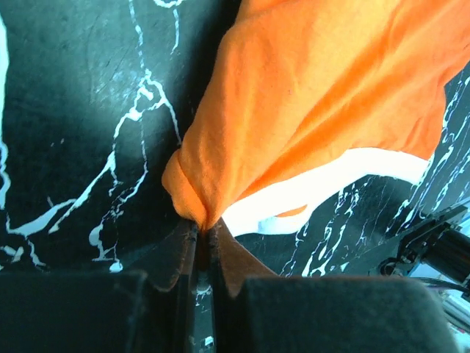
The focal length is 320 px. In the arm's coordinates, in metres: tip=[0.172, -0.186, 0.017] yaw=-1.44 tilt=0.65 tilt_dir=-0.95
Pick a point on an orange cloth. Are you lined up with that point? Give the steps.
Orange cloth: pixel (335, 69)
Where the gripper would land, going straight down: (197, 211)
Gap right in the image: about 0.054 m
Gap up in the image: about 0.064 m
Image right, in the arm's axes = (cos(yaw), sin(yaw)) = (cos(-1.44), sin(-1.44)) = (0.130, -0.991)
Image up, in the arm's axes = (-sin(yaw), cos(yaw)) = (0.991, 0.130)
Move = gap right * image right + gap up * image up = 0.054 * (0.130, -0.991) + 0.064 * (0.991, 0.130) = (0.070, -0.045) m
New position = tip + move = (0.172, -0.186) + (0.070, -0.045) = (0.242, -0.231) m
Distance to move = sqrt(0.070^2 + (-0.045)^2) = 0.083 m
Lined up (within 0.02 m)? 0.083 >= 0.02, so no
